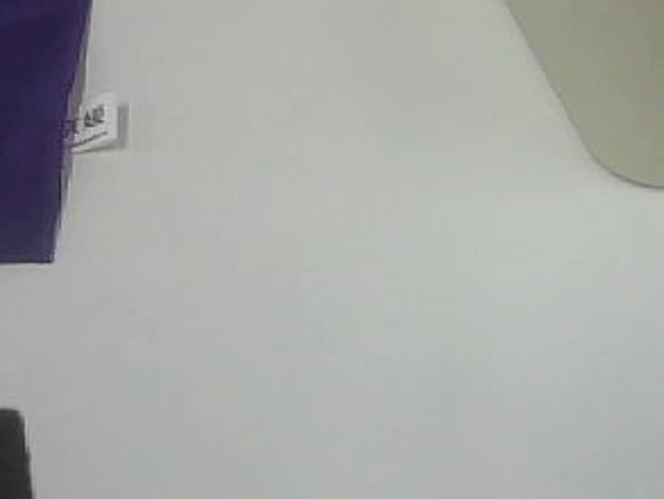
The camera is separated from the tag located at (96,123) by 47 centimeters.
Comparing the spot at (572,332) with the spot at (139,60), the nearer to the camera is the spot at (572,332).
Seen from the camera, the spot at (356,302) lies at a depth of 42 centimeters.
The spot at (89,66) appears at a camera distance of 49 centimeters.
With the spot at (216,384) set to zero depth, the spot at (164,103) sits at 8 centimeters.
